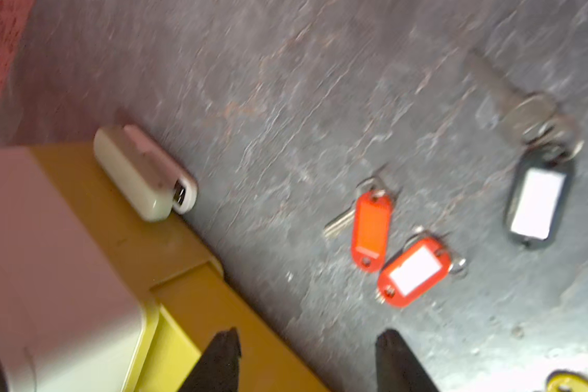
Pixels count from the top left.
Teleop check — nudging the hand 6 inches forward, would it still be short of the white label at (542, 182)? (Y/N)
N

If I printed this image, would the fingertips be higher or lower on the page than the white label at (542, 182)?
lower

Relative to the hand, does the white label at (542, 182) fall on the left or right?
right

